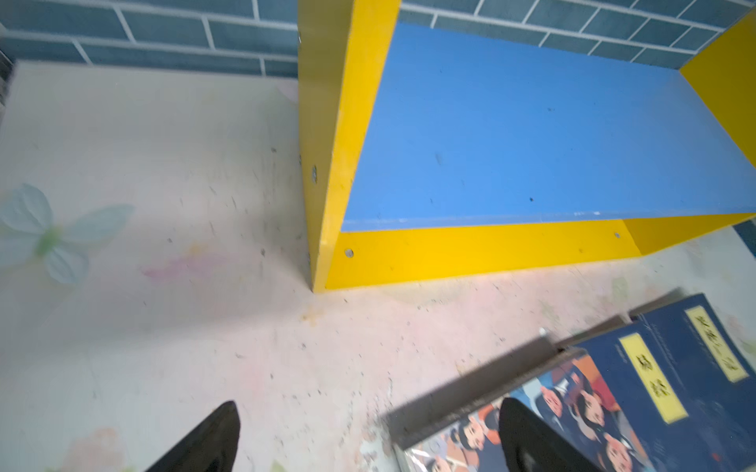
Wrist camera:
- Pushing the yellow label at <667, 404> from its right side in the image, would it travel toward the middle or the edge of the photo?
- The middle
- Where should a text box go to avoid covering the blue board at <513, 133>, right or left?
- Left
